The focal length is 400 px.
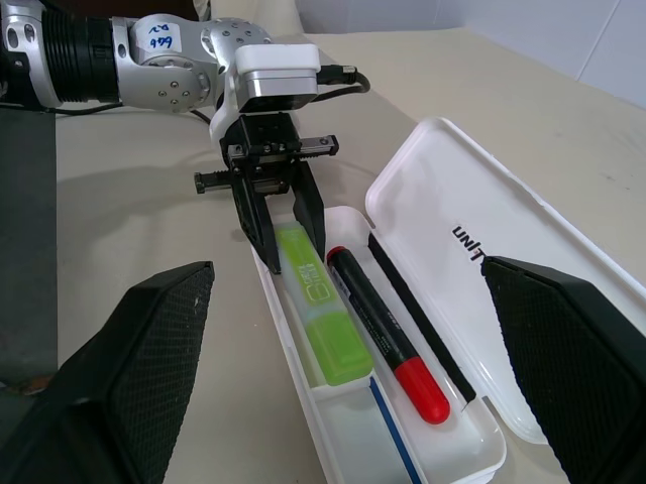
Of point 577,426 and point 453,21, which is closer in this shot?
point 577,426

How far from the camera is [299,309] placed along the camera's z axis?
0.809 feet

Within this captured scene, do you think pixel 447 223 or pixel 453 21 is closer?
pixel 447 223

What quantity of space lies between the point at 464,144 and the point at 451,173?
0.020 meters

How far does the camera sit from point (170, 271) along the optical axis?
87 mm

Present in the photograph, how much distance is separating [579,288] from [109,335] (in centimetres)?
8.2

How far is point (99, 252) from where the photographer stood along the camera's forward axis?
0.944 feet

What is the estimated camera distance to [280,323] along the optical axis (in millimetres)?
248

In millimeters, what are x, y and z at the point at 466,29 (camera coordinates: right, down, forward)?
(320, -453, 847)

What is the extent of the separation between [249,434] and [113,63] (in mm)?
243

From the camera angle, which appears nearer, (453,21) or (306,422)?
(306,422)

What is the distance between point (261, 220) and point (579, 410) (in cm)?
21.4

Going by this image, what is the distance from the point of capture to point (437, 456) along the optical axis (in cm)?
20.2

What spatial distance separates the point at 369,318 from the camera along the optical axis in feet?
0.815

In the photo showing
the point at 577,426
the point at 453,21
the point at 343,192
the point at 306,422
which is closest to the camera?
the point at 577,426

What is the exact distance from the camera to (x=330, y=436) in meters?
0.207

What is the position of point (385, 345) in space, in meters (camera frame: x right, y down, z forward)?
(0.040, 0.062, 0.236)

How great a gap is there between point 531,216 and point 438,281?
0.229 feet

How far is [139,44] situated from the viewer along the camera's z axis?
0.259m

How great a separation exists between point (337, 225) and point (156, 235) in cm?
13.9

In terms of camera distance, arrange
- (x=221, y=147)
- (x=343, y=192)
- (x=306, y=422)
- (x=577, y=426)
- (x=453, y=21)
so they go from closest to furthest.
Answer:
1. (x=577, y=426)
2. (x=306, y=422)
3. (x=221, y=147)
4. (x=343, y=192)
5. (x=453, y=21)

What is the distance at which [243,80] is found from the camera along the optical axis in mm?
213

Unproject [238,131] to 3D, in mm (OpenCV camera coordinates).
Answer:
(-51, -71, 259)
